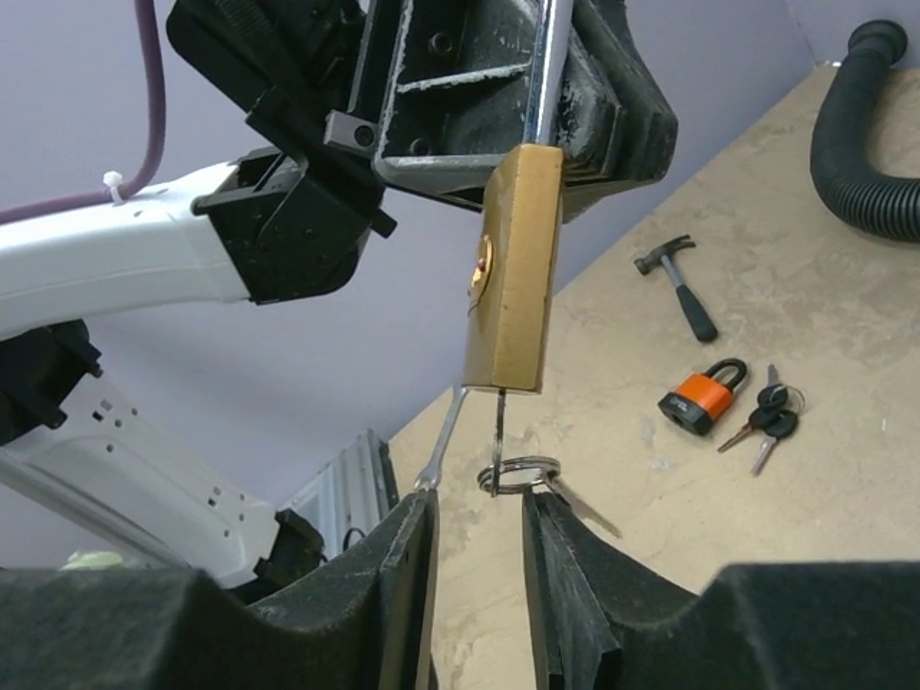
Q: Tell me whether the padlock at 696,401 is left or right of the end effector. Tell me briefly.
A: Right for the padlock at 696,401.
Q: The key at 781,427 on the left side of the tool?
A: no
Q: How far in the gripper's pointing direction does the padlock at 696,401 lie beyond the fingertips? Report lengths in metres. Tell me briefly.
A: Roughly 0.252 meters ahead of the tips.
